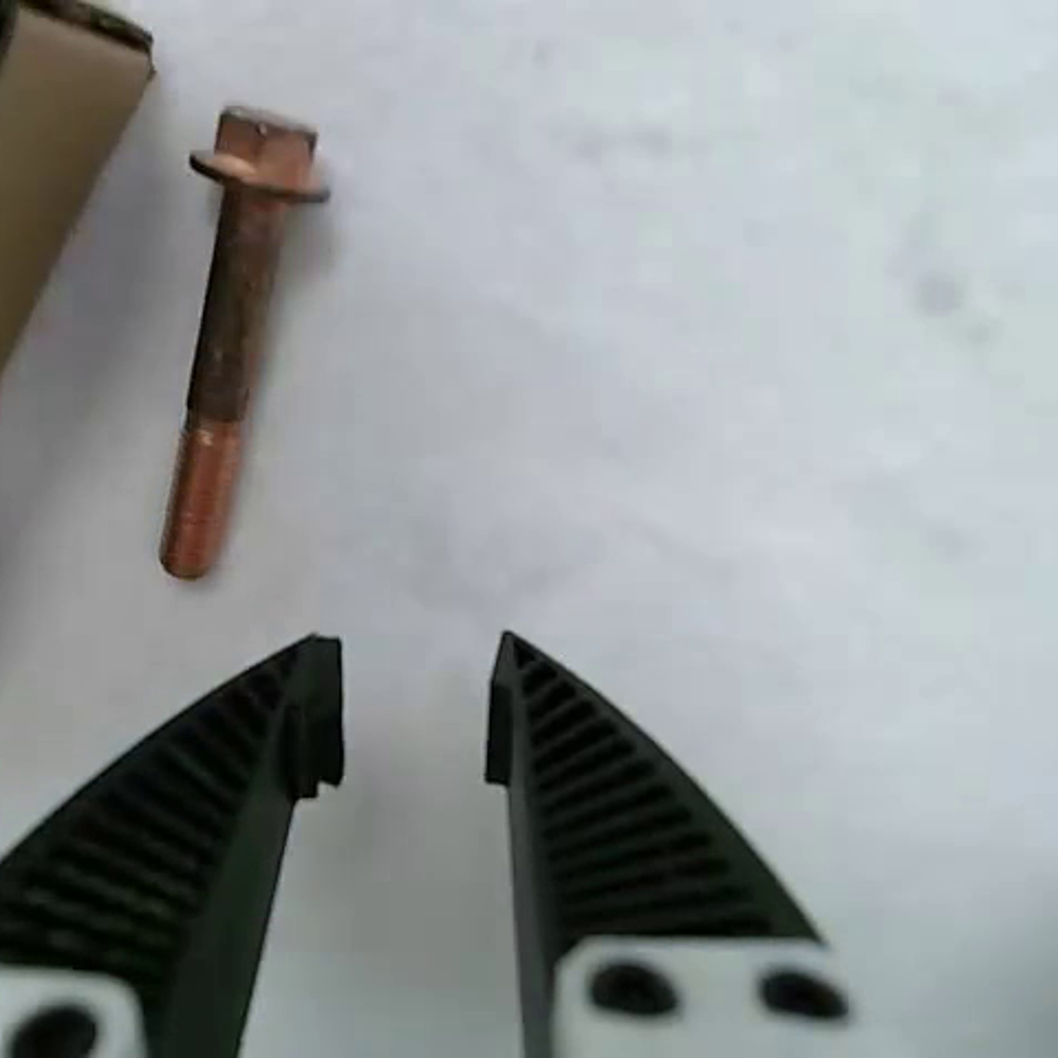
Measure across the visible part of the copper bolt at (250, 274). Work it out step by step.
Real size ≈ 7.0 cm
Opposite edges: (233, 513), (263, 113)
Size in pixels = √((263 − 233)² + (513 − 113)²) = 401 px
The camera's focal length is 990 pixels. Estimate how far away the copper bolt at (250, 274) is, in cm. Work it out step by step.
Distance = focal length × real size ÷ size in pixels = 990 × 7.0 ÷ 401 = 17.3 cm
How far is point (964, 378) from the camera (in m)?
0.171
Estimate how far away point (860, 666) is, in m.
0.186
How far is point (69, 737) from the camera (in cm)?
20.3
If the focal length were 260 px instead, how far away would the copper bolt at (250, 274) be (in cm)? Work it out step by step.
Distance = focal length × real size ÷ size in pixels = 260 × 7.0 ÷ 401 = 4.5 cm
